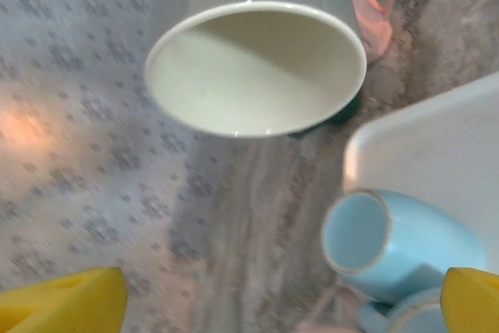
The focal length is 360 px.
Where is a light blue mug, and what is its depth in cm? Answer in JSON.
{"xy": [389, 243], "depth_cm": 21.0}
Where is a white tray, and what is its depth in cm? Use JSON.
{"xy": [476, 150], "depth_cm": 29.8}
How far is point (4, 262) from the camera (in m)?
0.42
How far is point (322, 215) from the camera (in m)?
0.41
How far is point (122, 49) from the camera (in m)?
0.60
